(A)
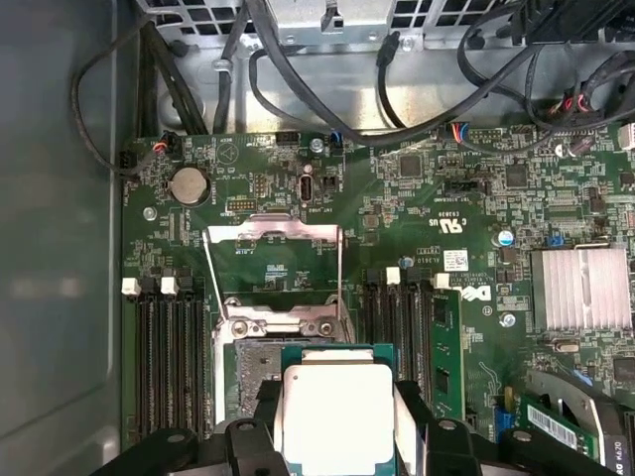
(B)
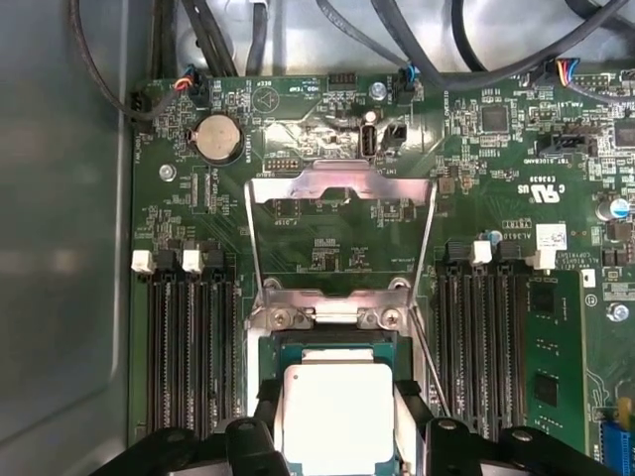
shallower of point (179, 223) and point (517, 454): point (517, 454)
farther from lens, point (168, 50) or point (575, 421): point (168, 50)
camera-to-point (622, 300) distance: 16.7 cm
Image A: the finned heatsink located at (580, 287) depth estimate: 19.9 cm
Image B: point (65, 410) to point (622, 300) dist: 22.2 cm
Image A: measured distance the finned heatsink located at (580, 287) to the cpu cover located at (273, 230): 16.2 cm
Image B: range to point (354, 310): 16.4 cm
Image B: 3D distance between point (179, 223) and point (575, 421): 17.1 cm
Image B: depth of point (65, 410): 13.3 cm
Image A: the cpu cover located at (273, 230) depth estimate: 21.7 cm
